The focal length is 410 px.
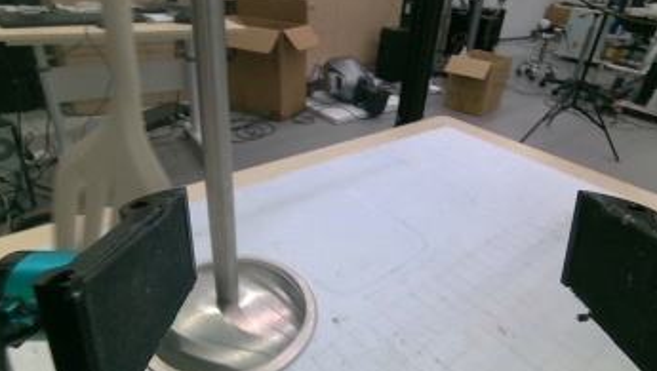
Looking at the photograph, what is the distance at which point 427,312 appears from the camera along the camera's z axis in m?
0.369

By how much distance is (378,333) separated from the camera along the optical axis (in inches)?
13.56

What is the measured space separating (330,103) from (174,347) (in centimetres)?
257.2

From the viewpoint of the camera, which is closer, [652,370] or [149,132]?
[652,370]

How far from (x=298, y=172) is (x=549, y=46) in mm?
4645

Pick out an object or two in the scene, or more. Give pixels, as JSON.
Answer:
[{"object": "fork", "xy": [109, 149]}]

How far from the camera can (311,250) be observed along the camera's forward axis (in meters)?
0.439

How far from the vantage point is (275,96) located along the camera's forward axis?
248.7cm

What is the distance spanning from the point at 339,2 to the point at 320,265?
10.149 feet

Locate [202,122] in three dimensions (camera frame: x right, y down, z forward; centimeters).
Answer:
(-8.1, -4.0, 26.8)

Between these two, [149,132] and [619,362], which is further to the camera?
[149,132]

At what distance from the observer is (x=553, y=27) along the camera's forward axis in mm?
4052

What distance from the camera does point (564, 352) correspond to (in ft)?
1.112

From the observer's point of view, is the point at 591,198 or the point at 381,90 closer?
the point at 591,198

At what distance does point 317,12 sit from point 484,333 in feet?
9.911

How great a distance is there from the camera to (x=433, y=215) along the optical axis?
20.15 inches

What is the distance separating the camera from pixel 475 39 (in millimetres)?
3759

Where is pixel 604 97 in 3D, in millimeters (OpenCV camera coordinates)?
(2197, -698, 3218)
